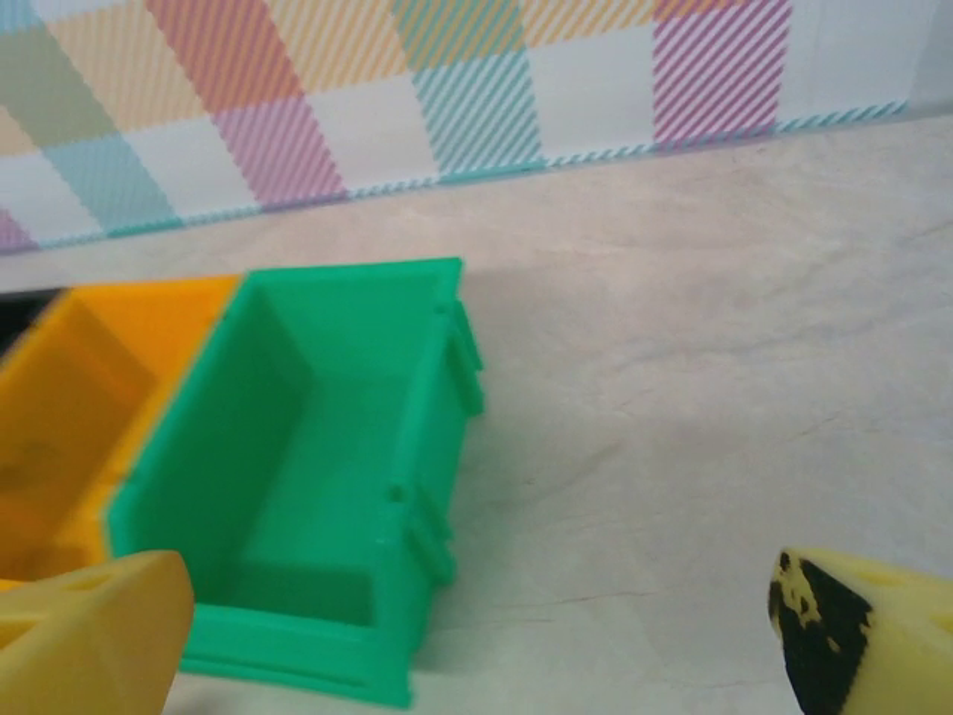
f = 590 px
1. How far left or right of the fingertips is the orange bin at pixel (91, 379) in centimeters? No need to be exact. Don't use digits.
left by twenty-three centimetres
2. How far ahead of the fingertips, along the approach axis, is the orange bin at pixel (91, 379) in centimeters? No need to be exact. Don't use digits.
twenty-three centimetres
